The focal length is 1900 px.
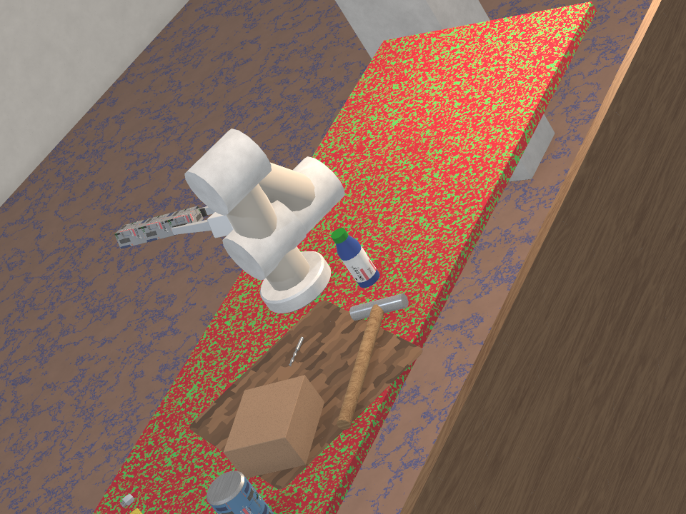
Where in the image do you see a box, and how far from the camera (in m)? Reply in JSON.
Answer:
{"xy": [156, 227], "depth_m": 3.930}

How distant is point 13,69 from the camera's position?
6.691 m

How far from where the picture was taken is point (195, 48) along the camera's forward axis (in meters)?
6.847

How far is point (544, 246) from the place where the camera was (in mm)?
3154

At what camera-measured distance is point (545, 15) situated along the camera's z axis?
4.010m

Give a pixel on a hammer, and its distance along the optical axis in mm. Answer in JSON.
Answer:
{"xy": [366, 350], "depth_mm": 3396}

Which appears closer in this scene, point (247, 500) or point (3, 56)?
point (247, 500)

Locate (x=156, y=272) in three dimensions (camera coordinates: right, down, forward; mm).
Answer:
(-567, 47, 5779)

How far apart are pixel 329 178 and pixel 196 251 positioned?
2.064 meters

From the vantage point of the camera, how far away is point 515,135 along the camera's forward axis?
12.197ft

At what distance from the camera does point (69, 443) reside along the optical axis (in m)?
5.310

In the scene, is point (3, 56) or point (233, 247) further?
point (3, 56)

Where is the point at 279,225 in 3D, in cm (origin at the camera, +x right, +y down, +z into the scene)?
(-12.1, -5.9, 358.9)

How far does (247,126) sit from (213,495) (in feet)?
10.346

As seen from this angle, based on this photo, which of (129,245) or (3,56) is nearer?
(129,245)

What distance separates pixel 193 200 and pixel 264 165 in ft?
8.323

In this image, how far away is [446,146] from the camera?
12.527 feet

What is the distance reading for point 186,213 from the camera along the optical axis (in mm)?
3907

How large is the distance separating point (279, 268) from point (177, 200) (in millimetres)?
2470
